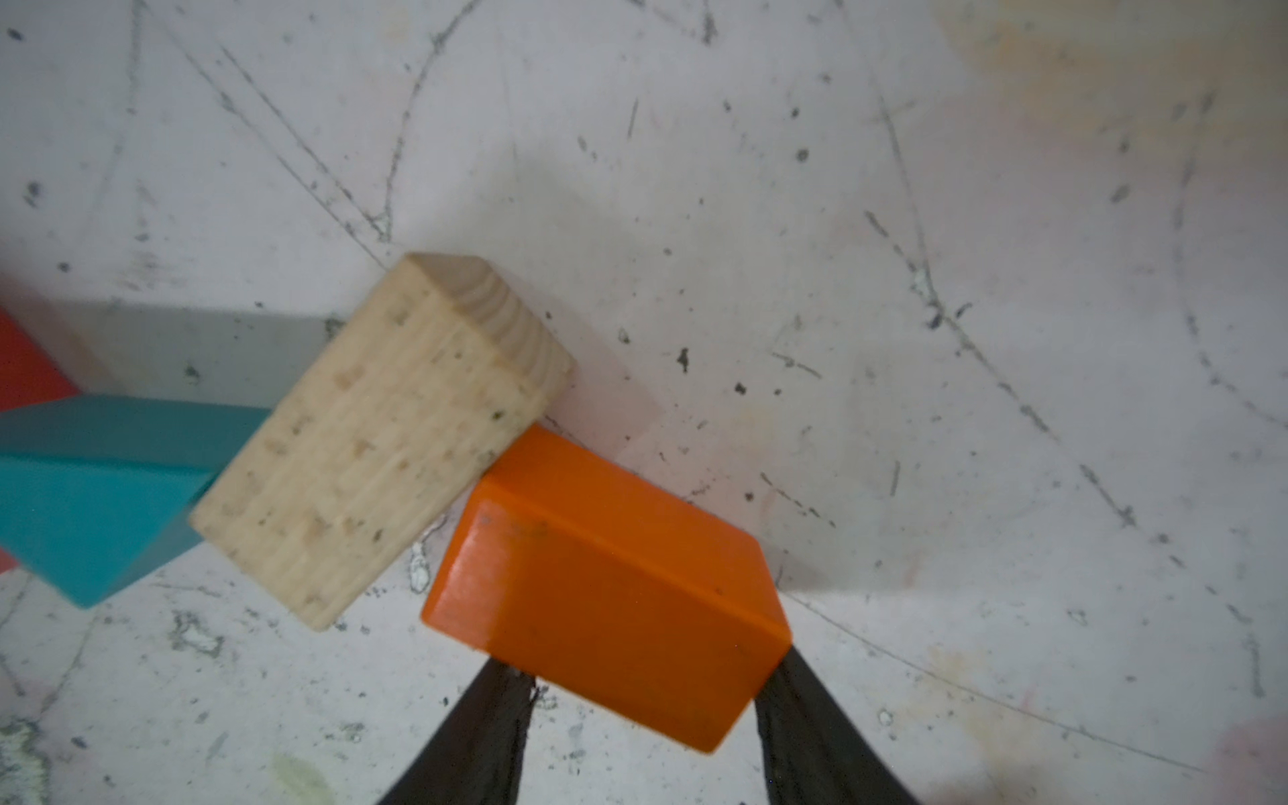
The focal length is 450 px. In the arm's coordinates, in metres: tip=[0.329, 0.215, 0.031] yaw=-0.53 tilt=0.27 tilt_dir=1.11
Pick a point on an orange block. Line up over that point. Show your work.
Orange block: pixel (606, 578)
Going straight down, the gripper lands at: (640, 654)
Error right in the image ≈ -0.006 m
Error up in the image ≈ 0.026 m
Image right, in the arm's axes = (cos(yaw), sin(yaw)) = (cos(-0.53), sin(-0.53)) = (0.863, -0.506)
Image up, in the arm's axes = (-sin(yaw), cos(yaw)) = (0.506, 0.863)
Move = error right × image right + error up × image up = -0.006 × (0.863, -0.506) + 0.026 × (0.506, 0.863) = (0.008, 0.025) m
Goal = tip + move = (0.329, 0.215) + (0.008, 0.025) = (0.337, 0.240) m
Distance to move = √(0.008² + 0.025²) = 0.026 m
Lined up already (within 0.02 m)? 0.026 ≥ 0.02, so no
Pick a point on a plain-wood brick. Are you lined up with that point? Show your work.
Plain-wood brick: pixel (376, 445)
Going straight down, the gripper lands at: (640, 654)
Error right in the image ≈ -0.042 m
Error up in the image ≈ 0.046 m
Image right, in the arm's axes = (cos(yaw), sin(yaw)) = (cos(-0.53), sin(-0.53)) = (0.863, -0.506)
Image up, in the arm's axes = (-sin(yaw), cos(yaw)) = (0.506, 0.863)
Move = error right × image right + error up × image up = -0.042 × (0.863, -0.506) + 0.046 × (0.506, 0.863) = (-0.013, 0.061) m
Goal = tip + move = (0.329, 0.215) + (-0.013, 0.061) = (0.316, 0.276) m
Distance to move = √((-0.013)² + 0.061²) = 0.062 m
Lined up (within 0.02 m)? 0.062 ≥ 0.02, so no
